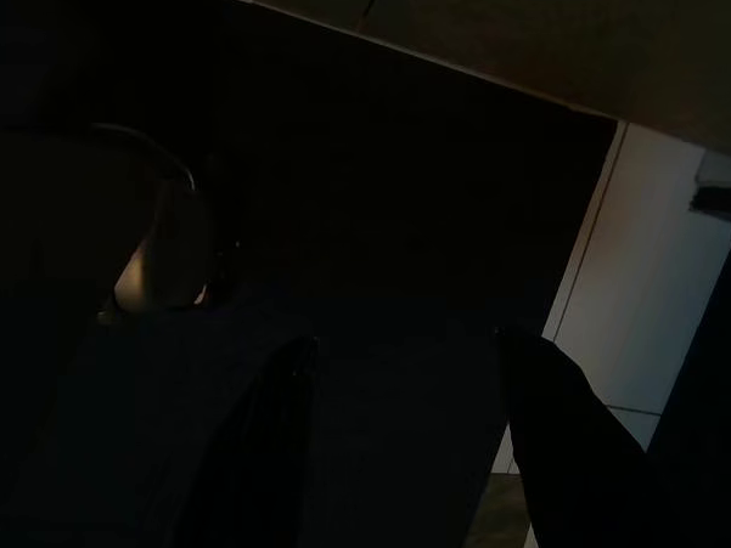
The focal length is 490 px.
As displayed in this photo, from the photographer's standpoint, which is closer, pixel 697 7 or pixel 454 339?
pixel 697 7

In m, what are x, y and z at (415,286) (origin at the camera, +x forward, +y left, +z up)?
(0.672, -0.068, -0.016)

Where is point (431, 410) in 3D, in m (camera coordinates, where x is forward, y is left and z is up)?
(0.720, -0.096, -0.199)

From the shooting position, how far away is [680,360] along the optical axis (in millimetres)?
781

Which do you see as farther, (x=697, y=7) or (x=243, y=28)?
(x=243, y=28)

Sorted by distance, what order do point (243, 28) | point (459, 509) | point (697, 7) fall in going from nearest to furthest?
point (697, 7) → point (243, 28) → point (459, 509)

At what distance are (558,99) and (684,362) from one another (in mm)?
478

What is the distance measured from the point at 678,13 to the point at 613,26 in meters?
0.046

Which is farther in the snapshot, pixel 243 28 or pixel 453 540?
pixel 453 540

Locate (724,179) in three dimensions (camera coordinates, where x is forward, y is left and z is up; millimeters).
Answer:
(681, -501, 132)

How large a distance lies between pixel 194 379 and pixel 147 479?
165mm

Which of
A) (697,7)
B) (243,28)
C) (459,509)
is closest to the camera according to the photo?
(697,7)

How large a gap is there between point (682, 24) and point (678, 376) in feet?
2.169

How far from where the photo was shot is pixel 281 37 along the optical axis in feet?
1.859

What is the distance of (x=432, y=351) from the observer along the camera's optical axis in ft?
2.294

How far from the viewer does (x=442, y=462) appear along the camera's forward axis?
0.744 m

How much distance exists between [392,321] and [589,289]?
0.299 meters

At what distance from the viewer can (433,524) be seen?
2.520ft

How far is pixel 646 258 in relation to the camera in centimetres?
72.7

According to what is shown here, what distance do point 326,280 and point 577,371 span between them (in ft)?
1.865

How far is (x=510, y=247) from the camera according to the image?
26.83 inches

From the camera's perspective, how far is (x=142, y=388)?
0.657 m

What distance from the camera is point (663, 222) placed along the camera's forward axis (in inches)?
28.29
